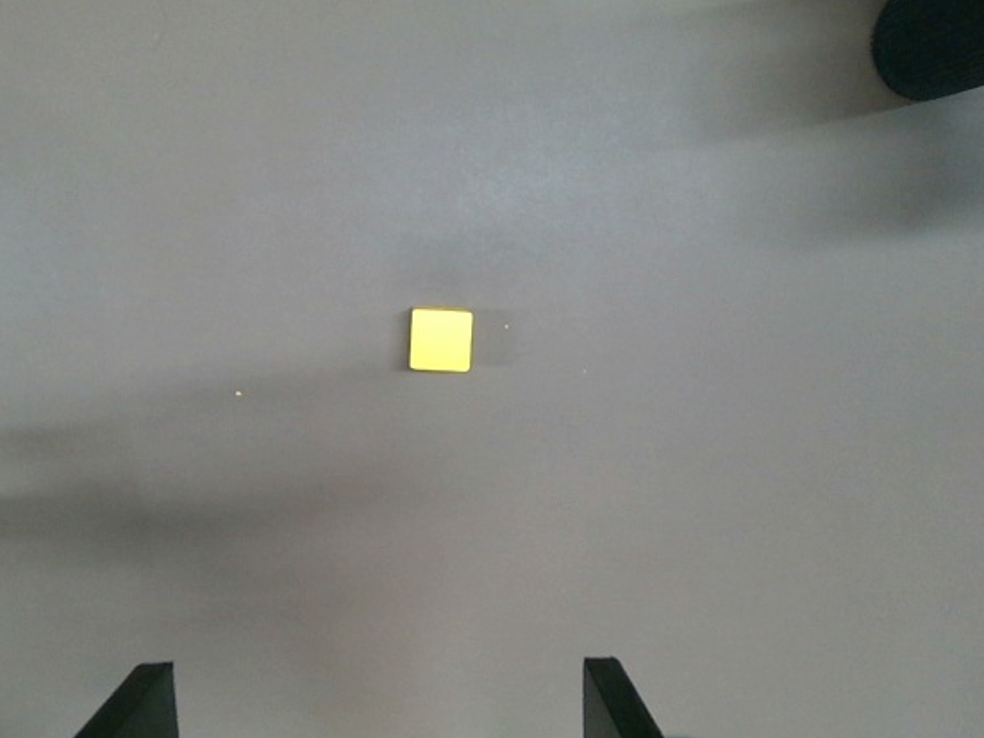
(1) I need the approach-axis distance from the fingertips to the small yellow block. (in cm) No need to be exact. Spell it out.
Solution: Forty-one centimetres.
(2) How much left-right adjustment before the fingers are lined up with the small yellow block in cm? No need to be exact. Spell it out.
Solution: Three centimetres to the right.
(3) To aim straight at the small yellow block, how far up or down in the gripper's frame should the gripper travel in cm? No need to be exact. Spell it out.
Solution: Nine centimetres up.
